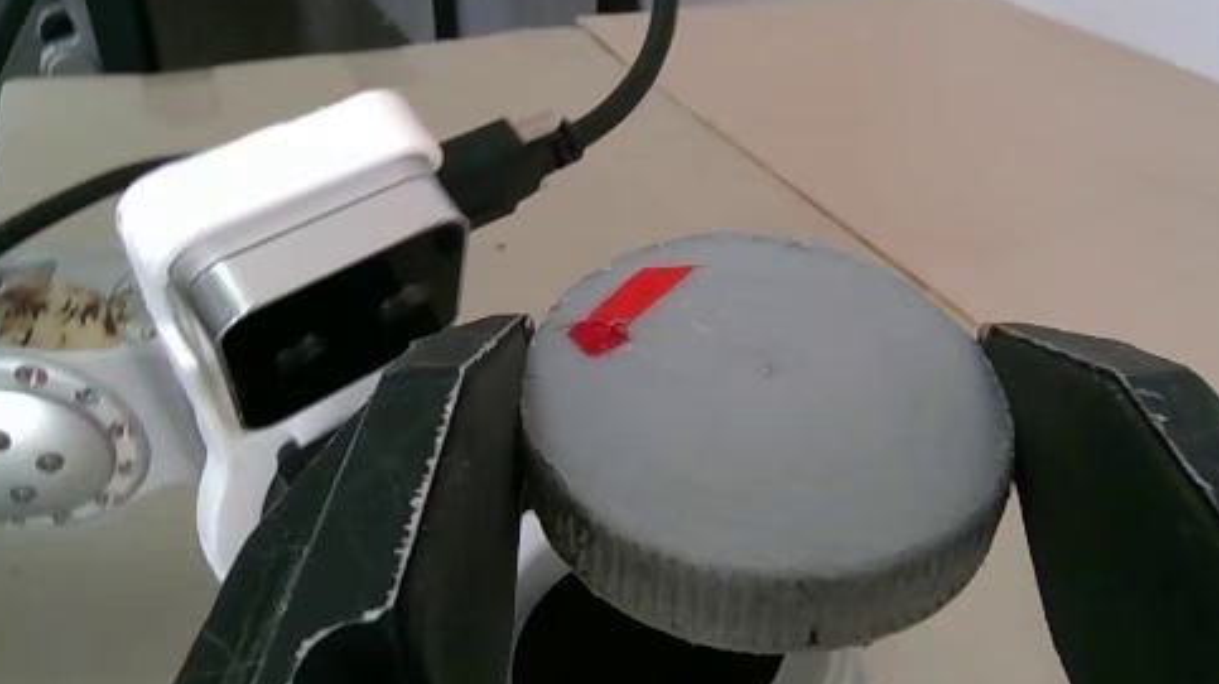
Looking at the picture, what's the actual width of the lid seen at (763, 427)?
4.4 cm.
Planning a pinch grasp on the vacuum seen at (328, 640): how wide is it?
Vacuum not found.
